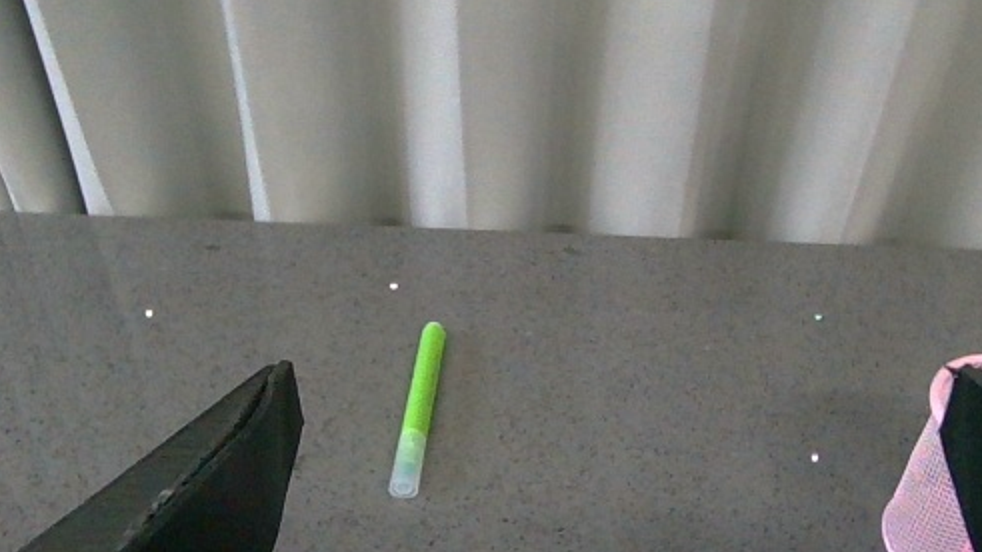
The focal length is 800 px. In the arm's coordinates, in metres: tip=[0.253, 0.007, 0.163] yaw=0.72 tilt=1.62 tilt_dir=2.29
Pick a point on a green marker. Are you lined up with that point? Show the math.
Green marker: at (407, 473)
Where the gripper would land, going straight down: below the picture
Error right in the picture ≈ -0.075 m
Error up in the picture ≈ 0.247 m
Picture right, in the arm's axes = (cos(yaw), sin(yaw)) = (cos(0.72), sin(0.72)) = (0.752, 0.659)
Picture up, in the arm's axes = (-sin(yaw), cos(yaw)) = (-0.659, 0.752)
Move = error right × picture right + error up × picture up = -0.075 × (0.752, 0.659) + 0.247 × (-0.659, 0.752) = (-0.219, 0.136) m
Goal = tip + move = (0.253, 0.007) + (-0.219, 0.136) = (0.034, 0.143) m
Length of the move = √((-0.219)² + 0.136²) = 0.258 m
Lined up (within 0.02 m)? 0.258 ≥ 0.02, so no
